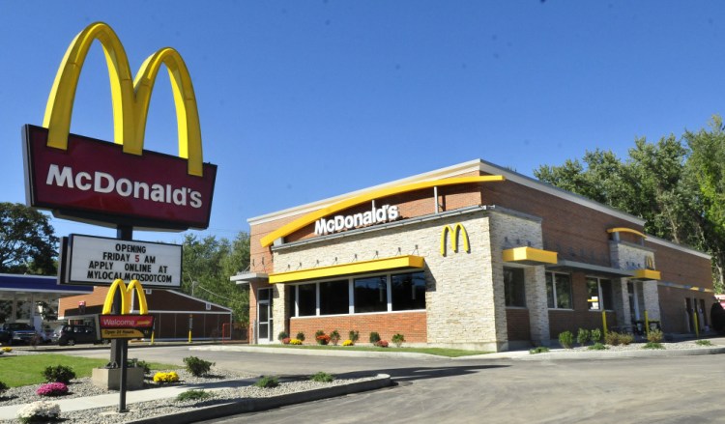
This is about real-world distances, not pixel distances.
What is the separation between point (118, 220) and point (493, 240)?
14.8 m

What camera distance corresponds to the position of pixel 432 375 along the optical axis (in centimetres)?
1509

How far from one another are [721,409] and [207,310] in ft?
178

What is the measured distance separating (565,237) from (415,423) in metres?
23.0

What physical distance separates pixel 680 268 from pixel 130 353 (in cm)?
3809

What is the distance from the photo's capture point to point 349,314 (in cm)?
2864

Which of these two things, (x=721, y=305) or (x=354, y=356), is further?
(x=721, y=305)

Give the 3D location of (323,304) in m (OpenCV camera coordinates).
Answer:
(-2.05, 4.85, 30.31)

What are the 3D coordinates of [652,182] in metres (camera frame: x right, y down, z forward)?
(29.40, -3.04, 58.84)

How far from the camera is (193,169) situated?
15414 mm

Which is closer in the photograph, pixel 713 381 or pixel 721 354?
pixel 713 381

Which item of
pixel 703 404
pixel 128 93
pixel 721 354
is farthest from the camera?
pixel 721 354

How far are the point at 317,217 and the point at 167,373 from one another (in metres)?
16.9

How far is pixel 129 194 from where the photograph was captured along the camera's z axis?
551 inches

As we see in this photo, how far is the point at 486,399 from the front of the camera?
10.5 meters

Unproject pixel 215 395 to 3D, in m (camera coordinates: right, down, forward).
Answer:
(-2.95, 3.68, 11.60)

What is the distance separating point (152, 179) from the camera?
1448 cm

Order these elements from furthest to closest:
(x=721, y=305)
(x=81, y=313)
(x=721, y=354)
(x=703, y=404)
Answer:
(x=81, y=313)
(x=721, y=305)
(x=721, y=354)
(x=703, y=404)

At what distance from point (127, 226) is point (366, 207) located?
53.6 feet

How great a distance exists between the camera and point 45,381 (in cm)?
1477

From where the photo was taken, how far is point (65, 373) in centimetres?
1441

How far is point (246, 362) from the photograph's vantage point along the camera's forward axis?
67.7 feet
